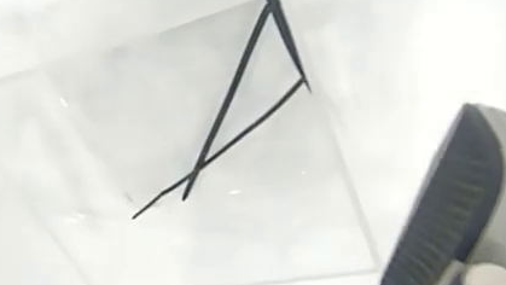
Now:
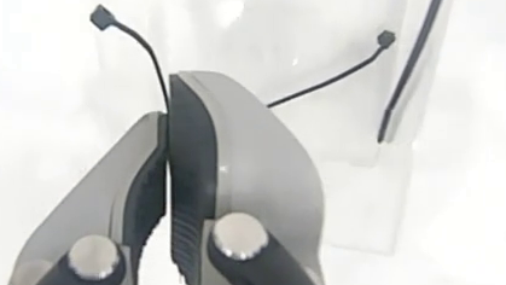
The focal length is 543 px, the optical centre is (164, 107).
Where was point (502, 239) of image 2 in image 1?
hidden
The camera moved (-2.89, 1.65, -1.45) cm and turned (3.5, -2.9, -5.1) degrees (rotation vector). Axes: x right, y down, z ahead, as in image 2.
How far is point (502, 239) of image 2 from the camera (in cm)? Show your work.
In image 1: hidden, so can't triangulate
Depth ≈ 20.3 cm
